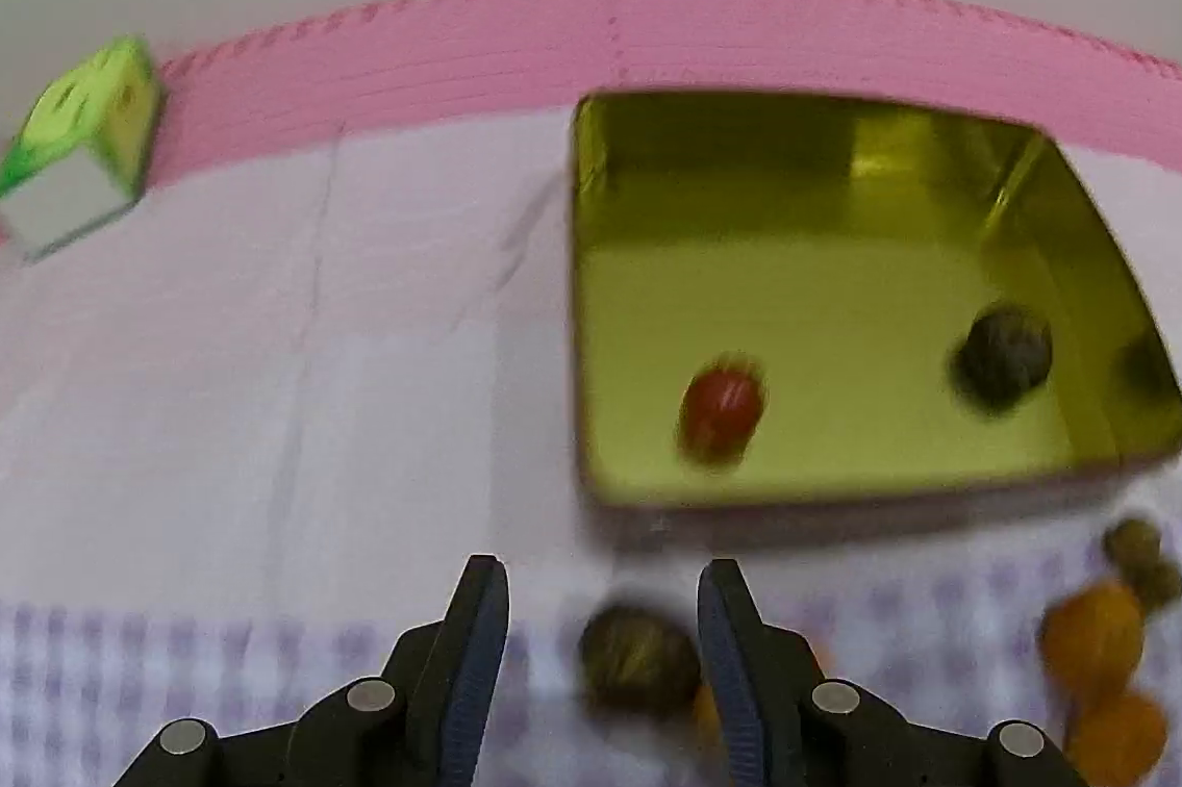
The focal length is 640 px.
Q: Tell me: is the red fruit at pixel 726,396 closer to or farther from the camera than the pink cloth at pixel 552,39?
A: closer
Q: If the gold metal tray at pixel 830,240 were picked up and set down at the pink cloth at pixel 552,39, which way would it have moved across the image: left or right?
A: left
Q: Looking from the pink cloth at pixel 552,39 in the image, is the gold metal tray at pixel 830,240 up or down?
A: down
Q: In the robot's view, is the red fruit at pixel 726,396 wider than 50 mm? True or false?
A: false
